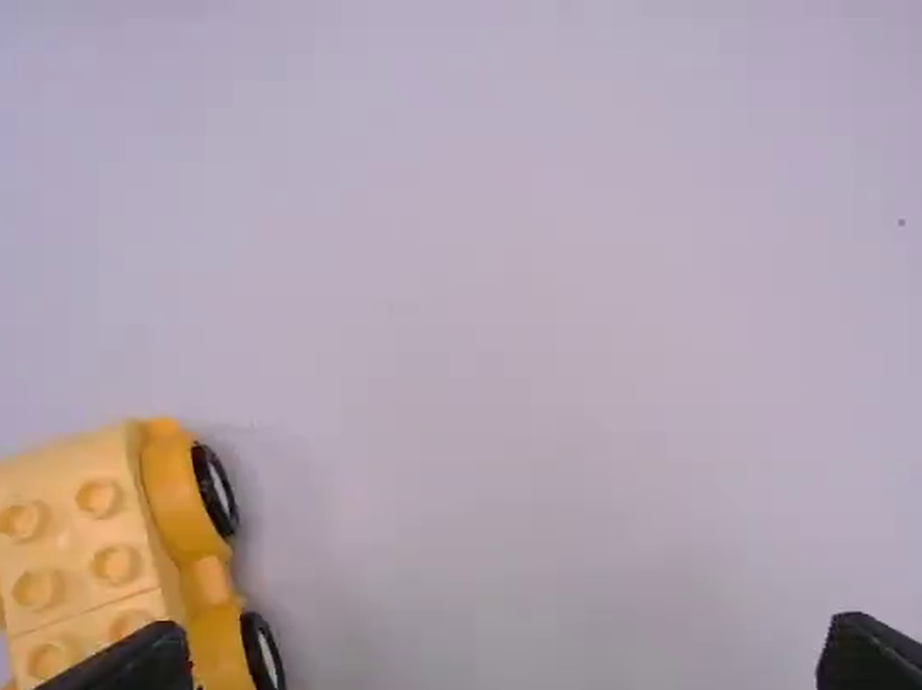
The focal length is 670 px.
The remaining forward travel before the fingers are even with the black wheel at pixel (260, 648) is 5 centimetres.
Measured at the fingertips, my distance to the yellow lego car at pixel (95, 532) is 11 centimetres.
The TCP must translate sideways to align with the black wheel at pixel (260, 648), by 6 centimetres to the left.
